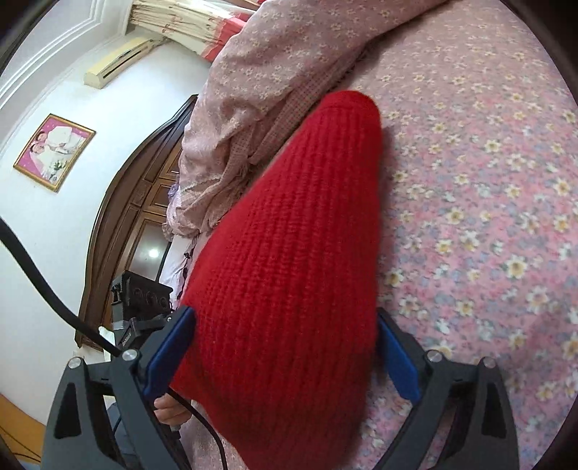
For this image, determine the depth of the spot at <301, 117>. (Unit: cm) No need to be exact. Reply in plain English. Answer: The distance from the camera to the spot at <301, 117> is 29 centimeters.
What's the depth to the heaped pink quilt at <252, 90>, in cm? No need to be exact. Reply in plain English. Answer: The heaped pink quilt at <252, 90> appears at a camera distance of 25 centimeters.
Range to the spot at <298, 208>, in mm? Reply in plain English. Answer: From the viewpoint of this photo, the spot at <298, 208> is 104 millimeters away.
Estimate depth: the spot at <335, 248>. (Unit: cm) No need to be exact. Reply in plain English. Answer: The spot at <335, 248> has a depth from the camera of 10 centimeters.
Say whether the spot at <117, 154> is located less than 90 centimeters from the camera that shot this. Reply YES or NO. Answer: NO.
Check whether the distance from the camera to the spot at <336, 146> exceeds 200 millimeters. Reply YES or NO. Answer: NO.
